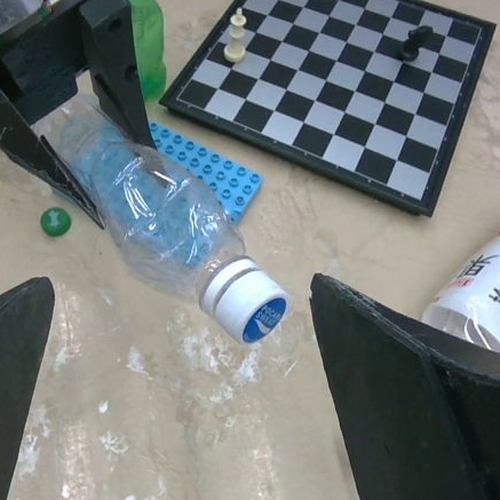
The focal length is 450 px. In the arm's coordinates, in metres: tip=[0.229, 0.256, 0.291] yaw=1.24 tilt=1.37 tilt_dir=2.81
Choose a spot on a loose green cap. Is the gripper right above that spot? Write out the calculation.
Loose green cap: at (55, 221)
Where the gripper would land: (187, 403)
Error right in the picture ~ -0.133 m
Error up in the picture ~ 0.172 m
Picture right, in the arm's axes = (cos(yaw), sin(yaw)) = (cos(1.24), sin(1.24)) = (0.325, 0.946)
Picture up, in the arm's axes = (-sin(yaw), cos(yaw)) = (-0.946, 0.325)
Move = error right * picture right + error up * picture up = -0.133 * (0.325, 0.946) + 0.172 * (-0.946, 0.325) = (-0.206, -0.070) m
New position = tip + move = (0.229, 0.256) + (-0.206, -0.070) = (0.023, 0.186) m
Length of the move = sqrt((-0.206)**2 + (-0.070)**2) = 0.218 m
Lined up (within 0.02 m)? 0.218 >= 0.02, so no
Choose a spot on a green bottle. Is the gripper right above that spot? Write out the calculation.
Green bottle: at (141, 20)
Where the gripper would land: (187, 403)
Error right in the picture ~ -0.043 m
Error up in the picture ~ 0.338 m
Picture right, in the arm's axes = (cos(yaw), sin(yaw)) = (cos(1.24), sin(1.24)) = (0.325, 0.946)
Picture up, in the arm's axes = (-sin(yaw), cos(yaw)) = (-0.946, 0.325)
Move = error right * picture right + error up * picture up = -0.043 * (0.325, 0.946) + 0.338 * (-0.946, 0.325) = (-0.334, 0.069) m
New position = tip + move = (0.229, 0.256) + (-0.334, 0.069) = (-0.105, 0.325) m
Length of the move = sqrt((-0.334)**2 + 0.069**2) = 0.341 m
Lined up (within 0.02 m)? 0.341 >= 0.02, so no
